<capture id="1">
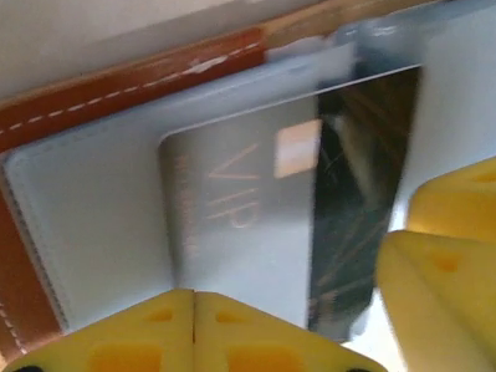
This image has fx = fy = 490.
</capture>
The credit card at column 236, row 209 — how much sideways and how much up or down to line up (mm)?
Right: 8 mm, then up: 18 mm.
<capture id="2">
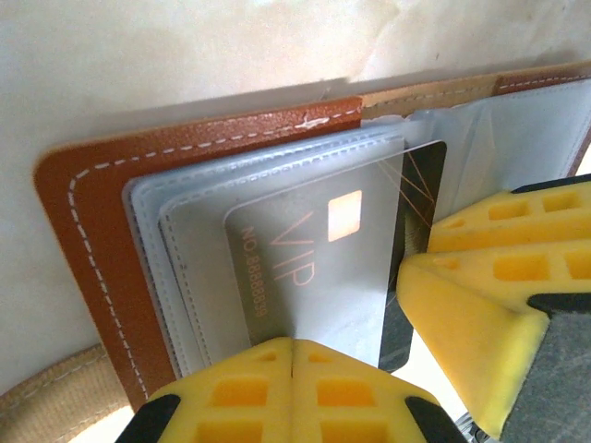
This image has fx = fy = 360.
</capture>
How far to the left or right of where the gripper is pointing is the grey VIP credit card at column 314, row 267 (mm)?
Right: 5 mm.
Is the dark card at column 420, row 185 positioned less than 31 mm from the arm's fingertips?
Nope.
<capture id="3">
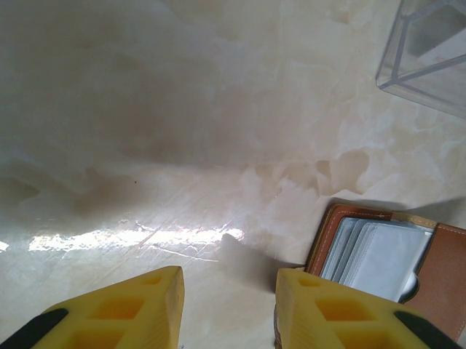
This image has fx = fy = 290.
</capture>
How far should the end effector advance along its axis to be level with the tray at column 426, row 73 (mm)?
103 mm.
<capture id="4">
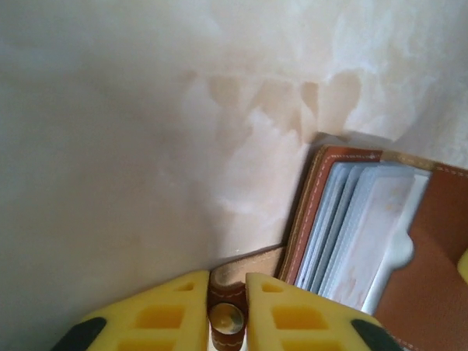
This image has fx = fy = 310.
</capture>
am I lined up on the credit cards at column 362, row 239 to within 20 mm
Nope.
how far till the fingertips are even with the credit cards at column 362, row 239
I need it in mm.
38 mm.
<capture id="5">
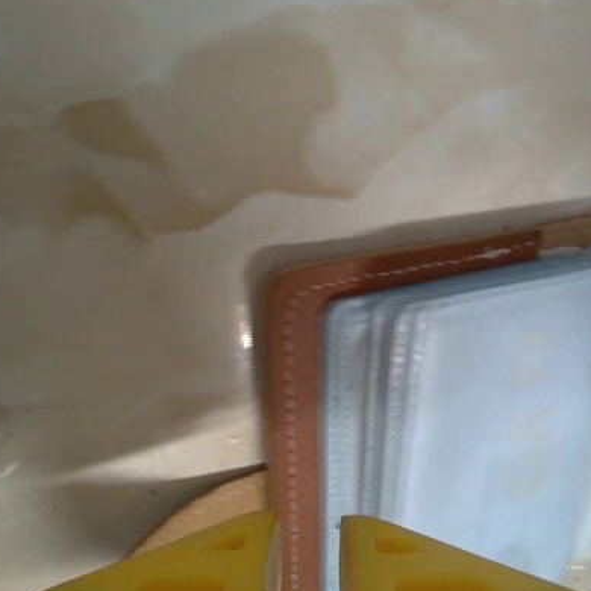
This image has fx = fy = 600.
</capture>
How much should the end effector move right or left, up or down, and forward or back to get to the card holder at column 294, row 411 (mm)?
Left: 3 mm, then up: 10 mm, then forward: 21 mm.
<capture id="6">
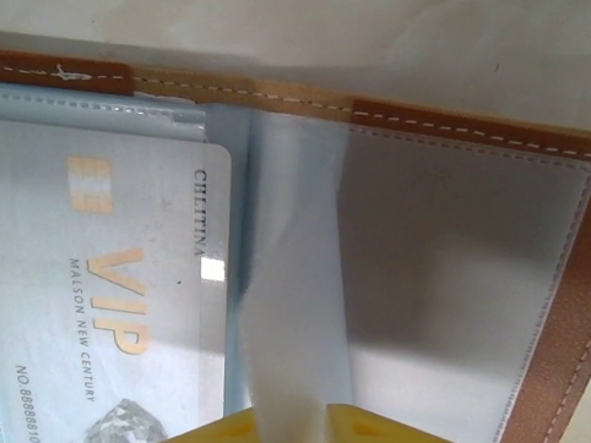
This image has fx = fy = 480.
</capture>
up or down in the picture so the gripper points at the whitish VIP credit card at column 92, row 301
Up.
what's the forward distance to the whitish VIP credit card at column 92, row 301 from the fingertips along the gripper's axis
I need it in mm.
28 mm.
